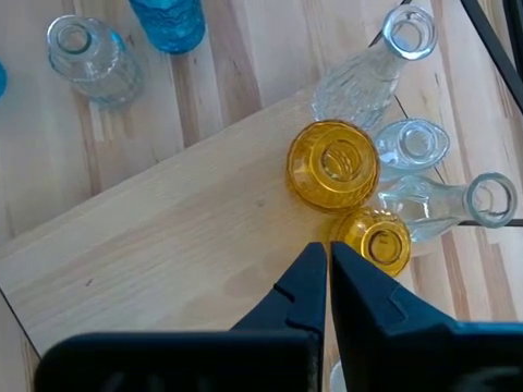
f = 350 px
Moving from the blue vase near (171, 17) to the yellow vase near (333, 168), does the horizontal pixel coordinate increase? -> yes
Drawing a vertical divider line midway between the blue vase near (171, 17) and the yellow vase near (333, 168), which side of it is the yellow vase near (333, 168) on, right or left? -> right
